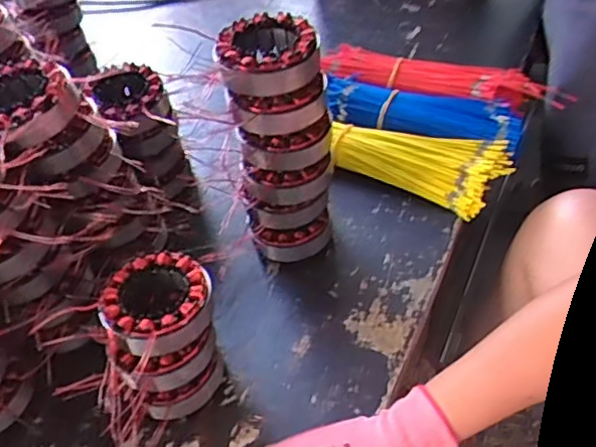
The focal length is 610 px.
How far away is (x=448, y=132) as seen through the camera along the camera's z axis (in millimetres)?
687

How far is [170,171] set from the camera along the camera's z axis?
0.683 metres

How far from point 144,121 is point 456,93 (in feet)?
1.217

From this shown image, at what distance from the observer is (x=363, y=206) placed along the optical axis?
0.673 m

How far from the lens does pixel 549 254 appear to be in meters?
0.637

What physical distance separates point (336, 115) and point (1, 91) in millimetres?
368

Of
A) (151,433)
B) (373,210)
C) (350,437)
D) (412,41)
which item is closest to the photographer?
(350,437)

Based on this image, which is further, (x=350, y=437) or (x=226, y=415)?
(x=226, y=415)

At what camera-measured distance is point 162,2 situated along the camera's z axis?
102.9 centimetres

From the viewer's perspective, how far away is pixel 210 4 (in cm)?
100.3

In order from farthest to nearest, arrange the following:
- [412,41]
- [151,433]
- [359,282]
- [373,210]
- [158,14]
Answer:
[158,14] → [412,41] → [373,210] → [359,282] → [151,433]

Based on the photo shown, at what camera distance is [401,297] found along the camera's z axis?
1.912ft

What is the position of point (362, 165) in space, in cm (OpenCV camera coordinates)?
(7.4, -6.6, 68.6)

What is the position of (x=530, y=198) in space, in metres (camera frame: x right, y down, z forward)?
(0.473, -0.050, 1.233)

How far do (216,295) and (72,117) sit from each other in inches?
8.57

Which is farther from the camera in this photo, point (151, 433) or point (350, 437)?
point (151, 433)

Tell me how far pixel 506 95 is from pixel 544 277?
227 mm

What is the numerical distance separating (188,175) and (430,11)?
48.5 cm

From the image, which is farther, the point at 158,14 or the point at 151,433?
the point at 158,14

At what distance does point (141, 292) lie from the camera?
52.4 centimetres

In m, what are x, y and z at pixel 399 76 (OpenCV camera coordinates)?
(0.127, -0.185, 0.760)

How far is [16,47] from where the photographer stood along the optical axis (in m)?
0.603

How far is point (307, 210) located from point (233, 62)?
0.169 m
